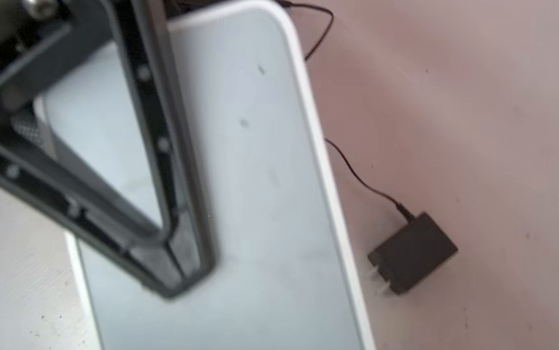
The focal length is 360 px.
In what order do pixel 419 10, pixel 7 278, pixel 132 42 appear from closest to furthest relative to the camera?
pixel 132 42, pixel 7 278, pixel 419 10

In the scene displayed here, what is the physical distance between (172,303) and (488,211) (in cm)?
29.5

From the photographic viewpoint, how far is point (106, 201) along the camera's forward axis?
7.4cm

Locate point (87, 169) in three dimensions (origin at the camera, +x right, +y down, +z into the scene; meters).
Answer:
(-0.042, -0.001, 0.074)

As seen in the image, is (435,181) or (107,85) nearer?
(107,85)

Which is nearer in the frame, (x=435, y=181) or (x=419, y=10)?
(x=435, y=181)

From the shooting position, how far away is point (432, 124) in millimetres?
337

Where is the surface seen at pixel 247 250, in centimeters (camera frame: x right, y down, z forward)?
(-0.8, 1.6, 8.1)

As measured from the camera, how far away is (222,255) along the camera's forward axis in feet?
0.265

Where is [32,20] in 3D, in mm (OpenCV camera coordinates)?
(-47, -27, 63)

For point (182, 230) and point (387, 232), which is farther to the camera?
point (387, 232)

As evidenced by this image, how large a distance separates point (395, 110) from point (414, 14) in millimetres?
113

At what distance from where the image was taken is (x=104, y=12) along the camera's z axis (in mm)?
67

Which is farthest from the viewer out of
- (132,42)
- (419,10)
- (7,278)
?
(419,10)

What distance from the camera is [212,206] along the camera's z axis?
3.15 inches

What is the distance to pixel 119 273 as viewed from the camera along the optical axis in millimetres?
80

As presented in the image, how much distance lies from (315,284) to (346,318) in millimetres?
10

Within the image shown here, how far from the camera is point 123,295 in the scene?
80 millimetres

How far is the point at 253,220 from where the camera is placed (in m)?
0.081

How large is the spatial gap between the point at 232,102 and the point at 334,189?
30 mm

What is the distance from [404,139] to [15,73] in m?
0.311

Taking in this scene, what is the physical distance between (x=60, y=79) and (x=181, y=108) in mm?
27

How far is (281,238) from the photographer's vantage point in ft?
0.268
